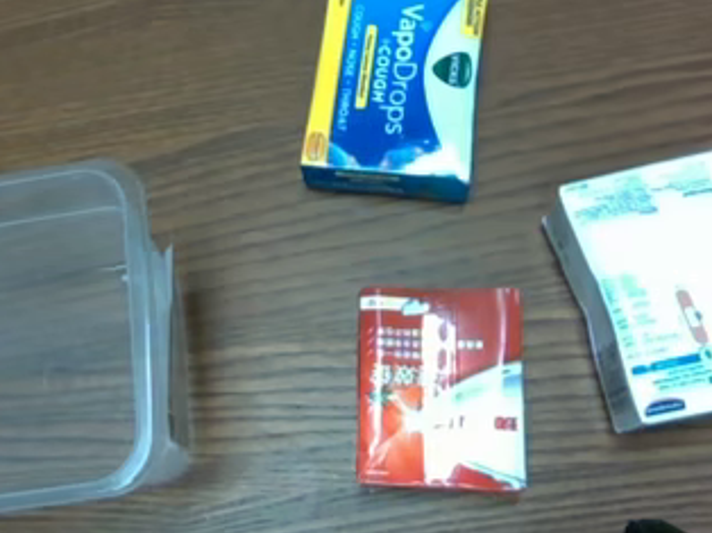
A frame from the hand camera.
Query: the red box at (445, 388) how wide
Result: roughly 6.9 centimeters
